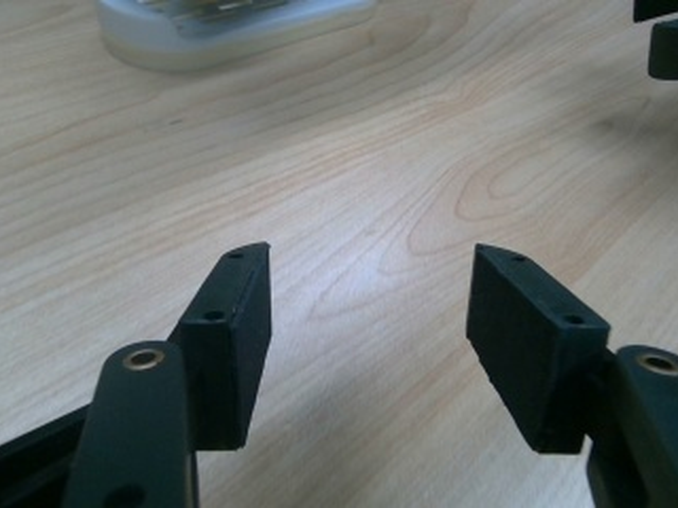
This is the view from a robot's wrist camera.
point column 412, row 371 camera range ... 137 mm
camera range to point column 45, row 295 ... 134 mm
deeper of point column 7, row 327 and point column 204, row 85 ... point column 204, row 85
